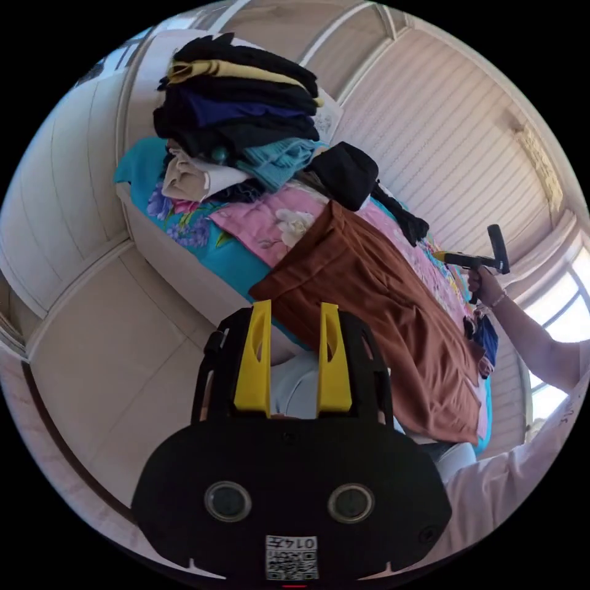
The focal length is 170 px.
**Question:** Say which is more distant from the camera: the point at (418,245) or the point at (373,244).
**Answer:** point at (418,245)

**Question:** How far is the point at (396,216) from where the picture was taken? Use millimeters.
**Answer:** 839

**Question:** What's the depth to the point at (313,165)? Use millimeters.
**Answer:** 412

